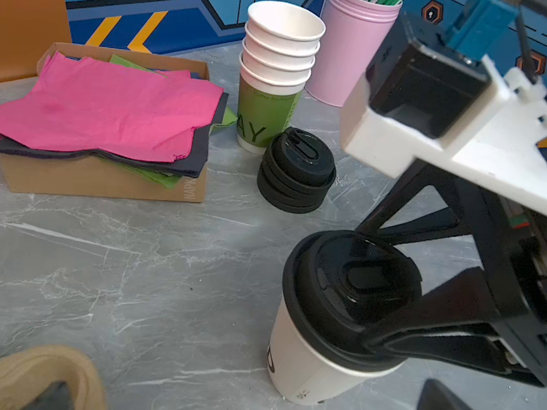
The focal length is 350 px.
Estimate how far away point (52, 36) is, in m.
0.525
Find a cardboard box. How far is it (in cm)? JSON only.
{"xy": [92, 175], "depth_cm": 36.5}
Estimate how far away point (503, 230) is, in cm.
14.4
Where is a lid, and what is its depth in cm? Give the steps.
Position in the image: (352, 278)
Edges: (331, 360), (364, 235)
Size in pixels = sqrt((364 - 331)^2 + (360 - 235)^2) = 129 px
True size ≈ 7.7 cm
Depth = focal length * true size / size in pixels = 350 * 7.7 / 129 = 20.9 cm
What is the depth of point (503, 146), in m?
0.137
